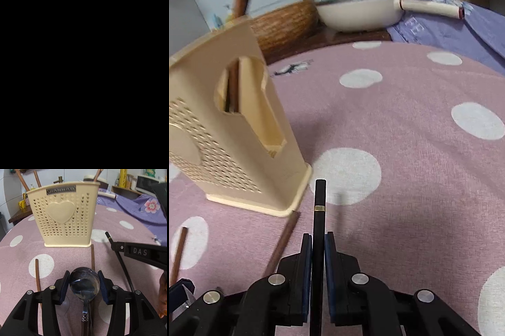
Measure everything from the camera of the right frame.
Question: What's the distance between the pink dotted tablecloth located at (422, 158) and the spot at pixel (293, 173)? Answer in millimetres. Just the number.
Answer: 122

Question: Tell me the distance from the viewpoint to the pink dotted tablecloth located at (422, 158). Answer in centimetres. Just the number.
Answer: 19

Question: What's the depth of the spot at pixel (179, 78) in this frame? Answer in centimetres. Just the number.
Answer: 8

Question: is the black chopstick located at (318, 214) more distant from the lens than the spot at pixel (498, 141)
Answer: no

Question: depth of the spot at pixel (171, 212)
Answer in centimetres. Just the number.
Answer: 23

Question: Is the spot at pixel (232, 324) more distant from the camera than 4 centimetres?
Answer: yes

